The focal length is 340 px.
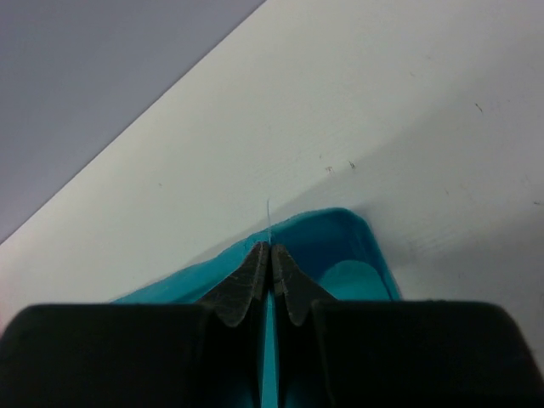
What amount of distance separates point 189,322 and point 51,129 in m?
0.379

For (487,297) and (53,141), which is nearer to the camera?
(487,297)

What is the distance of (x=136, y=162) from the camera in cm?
35.7

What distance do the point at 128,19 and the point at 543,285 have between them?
322 millimetres

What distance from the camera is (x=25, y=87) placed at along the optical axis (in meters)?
0.281

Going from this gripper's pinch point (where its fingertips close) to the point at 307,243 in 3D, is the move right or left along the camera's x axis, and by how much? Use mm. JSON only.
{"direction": "right", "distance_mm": 29}

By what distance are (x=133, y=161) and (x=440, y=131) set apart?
0.299 metres

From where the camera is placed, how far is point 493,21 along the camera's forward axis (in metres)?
0.188

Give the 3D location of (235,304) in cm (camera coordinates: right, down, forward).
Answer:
(-0.8, 2.4, 7.9)

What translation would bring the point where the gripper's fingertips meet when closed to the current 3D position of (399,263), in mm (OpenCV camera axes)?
(79, 17, 48)

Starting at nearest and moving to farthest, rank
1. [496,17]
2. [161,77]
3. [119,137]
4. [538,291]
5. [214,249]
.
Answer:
[538,291] < [496,17] < [214,249] < [161,77] < [119,137]

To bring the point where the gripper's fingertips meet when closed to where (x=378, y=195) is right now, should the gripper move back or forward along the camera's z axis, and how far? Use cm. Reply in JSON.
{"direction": "forward", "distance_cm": 6.1}

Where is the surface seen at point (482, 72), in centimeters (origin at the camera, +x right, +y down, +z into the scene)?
(12.0, -7.4, 18.7)

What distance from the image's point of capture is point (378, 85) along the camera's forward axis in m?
0.220

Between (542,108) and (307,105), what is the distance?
139mm

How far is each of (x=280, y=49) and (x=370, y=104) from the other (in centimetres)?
9.6

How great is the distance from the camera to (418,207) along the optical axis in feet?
0.643

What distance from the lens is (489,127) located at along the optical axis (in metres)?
0.182

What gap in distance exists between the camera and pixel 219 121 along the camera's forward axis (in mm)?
297

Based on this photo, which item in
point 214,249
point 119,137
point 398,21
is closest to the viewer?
point 398,21

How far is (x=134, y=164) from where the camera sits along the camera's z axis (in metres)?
0.359

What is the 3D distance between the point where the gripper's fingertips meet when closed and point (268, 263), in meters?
0.028

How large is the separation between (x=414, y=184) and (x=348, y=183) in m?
0.042

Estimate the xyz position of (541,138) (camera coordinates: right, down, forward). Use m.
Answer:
(0.138, -0.033, 0.168)

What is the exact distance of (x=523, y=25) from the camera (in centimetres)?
18.0

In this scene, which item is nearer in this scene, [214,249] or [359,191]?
[359,191]
